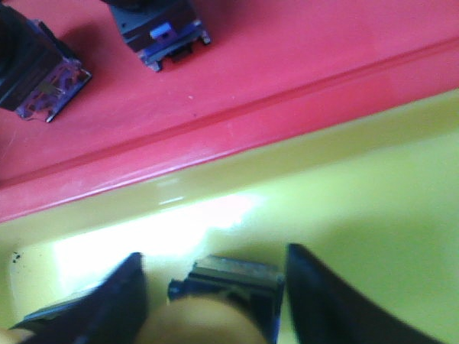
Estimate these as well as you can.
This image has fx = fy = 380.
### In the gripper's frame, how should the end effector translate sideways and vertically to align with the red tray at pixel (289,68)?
31 millimetres right, 56 millimetres up.

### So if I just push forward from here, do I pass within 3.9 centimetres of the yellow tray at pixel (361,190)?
No.

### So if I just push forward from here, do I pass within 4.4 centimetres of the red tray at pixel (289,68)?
No.

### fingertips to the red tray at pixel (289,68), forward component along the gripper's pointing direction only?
76 millimetres.

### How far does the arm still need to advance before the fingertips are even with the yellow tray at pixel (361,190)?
51 millimetres.

